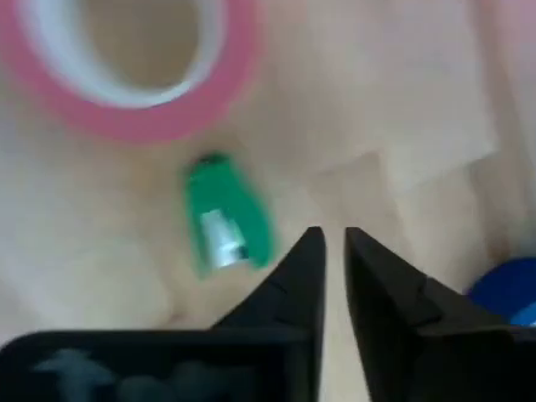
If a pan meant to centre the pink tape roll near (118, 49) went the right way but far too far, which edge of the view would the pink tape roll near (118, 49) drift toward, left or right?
right

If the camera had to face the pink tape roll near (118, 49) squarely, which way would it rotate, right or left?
left

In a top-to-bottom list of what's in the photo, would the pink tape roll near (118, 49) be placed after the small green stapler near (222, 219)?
no

